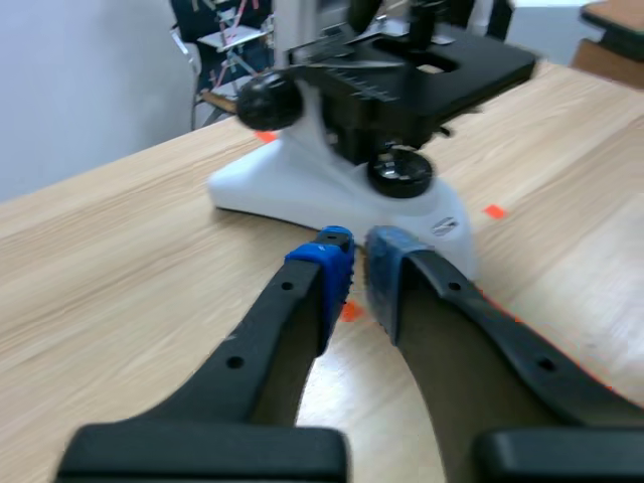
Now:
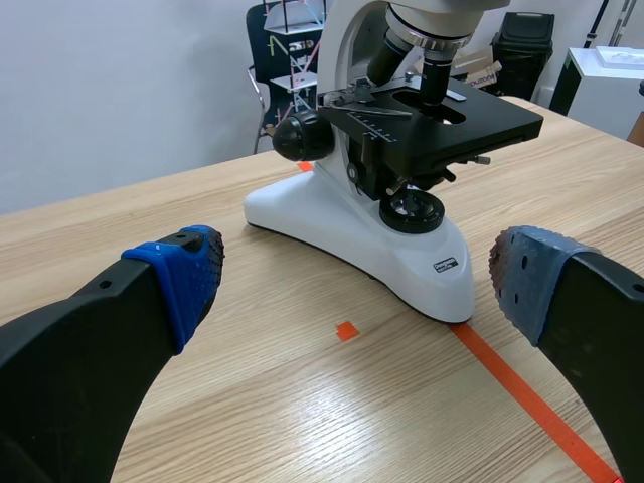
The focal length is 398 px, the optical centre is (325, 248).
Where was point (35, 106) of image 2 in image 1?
out of view
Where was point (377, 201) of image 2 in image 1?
[360, 167]
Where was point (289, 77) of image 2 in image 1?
[219, 34]
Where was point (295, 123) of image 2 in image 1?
[257, 87]
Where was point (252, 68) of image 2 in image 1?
[175, 28]
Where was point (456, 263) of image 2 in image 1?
[456, 223]
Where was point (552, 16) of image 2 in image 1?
out of view
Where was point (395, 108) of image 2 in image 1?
[381, 59]
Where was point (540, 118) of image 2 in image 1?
[534, 57]
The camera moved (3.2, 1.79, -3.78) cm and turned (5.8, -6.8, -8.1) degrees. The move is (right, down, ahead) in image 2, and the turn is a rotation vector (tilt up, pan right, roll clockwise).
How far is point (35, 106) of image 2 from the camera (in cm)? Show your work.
Match in image 1: out of view, so can't triangulate
Estimated depth ≈ 128.3 cm
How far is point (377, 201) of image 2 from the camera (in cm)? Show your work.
Match in image 1: (360, 167)
Lens distortion: small
Corrected for the turn = (360, 167) rotated by (-5.8, 6.8, 8.1) degrees = (416, 216)
Parallax in x = 416 − 377 = 39 px
Pixels from centre = 416 − 325 = 91 px
Depth = (focal length × move right − pixels from centre × move ahead) ÷ parallax = (398 × 3.2 − 91 × (-3.78)) ÷ 39 = (1273.6 − (-343.98)) ÷ 39 = 1617.58 ÷ 39 = 41.5 cm
